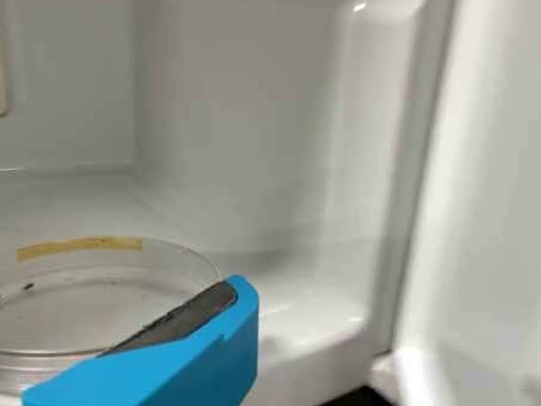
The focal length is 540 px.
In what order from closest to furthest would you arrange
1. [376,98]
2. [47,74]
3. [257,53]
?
[376,98], [257,53], [47,74]

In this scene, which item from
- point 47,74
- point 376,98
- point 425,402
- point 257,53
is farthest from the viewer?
point 47,74

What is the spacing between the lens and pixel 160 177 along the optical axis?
1.278ft

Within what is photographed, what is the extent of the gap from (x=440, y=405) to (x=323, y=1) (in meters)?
0.17

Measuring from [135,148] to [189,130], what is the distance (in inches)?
3.35

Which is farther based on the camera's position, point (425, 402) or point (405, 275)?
point (405, 275)

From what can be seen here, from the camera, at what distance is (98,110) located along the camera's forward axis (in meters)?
0.40

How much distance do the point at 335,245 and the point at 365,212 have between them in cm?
2.6

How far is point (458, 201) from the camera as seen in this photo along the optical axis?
0.18 metres

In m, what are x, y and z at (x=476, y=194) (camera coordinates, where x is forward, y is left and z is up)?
(0.178, -0.069, 0.003)

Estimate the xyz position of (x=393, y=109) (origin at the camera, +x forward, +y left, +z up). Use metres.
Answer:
(0.208, -0.047, 0.036)

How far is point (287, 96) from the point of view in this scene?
263mm

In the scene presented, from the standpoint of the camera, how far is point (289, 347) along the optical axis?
8.71 inches

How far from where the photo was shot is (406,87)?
20.4 centimetres

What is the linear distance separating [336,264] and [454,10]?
11.5cm

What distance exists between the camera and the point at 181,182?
36.6 cm

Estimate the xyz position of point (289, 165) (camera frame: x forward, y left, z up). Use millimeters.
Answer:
(267, -10, 18)

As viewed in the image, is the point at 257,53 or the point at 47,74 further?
the point at 47,74

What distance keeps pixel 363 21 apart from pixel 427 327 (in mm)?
121

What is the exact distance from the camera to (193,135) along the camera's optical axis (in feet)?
1.14

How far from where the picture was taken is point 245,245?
308 millimetres

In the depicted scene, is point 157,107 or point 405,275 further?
point 157,107

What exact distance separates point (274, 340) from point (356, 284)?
44 millimetres
